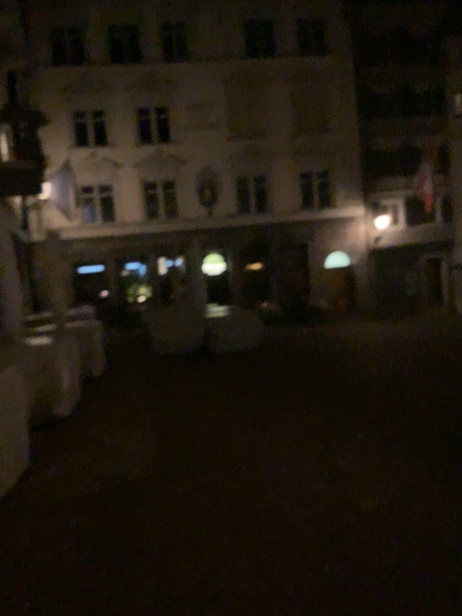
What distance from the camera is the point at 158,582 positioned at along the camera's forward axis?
8.77 feet

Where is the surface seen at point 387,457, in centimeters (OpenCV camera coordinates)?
(138, 137, 458)

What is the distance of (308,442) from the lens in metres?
4.91

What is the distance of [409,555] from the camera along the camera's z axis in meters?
2.94

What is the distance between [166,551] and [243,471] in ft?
4.25

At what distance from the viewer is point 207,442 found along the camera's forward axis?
4.87 metres

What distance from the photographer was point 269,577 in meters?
2.71

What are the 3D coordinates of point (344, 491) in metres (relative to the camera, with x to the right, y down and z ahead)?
(0.84, 1.40, 3.85)

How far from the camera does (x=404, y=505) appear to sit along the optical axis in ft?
11.9

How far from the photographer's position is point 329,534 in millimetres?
3170

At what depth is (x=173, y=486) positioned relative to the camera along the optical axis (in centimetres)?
389

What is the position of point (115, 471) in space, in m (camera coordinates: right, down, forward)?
(-0.92, 1.37, 4.19)

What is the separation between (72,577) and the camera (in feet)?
8.97

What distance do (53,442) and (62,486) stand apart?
1.09 meters
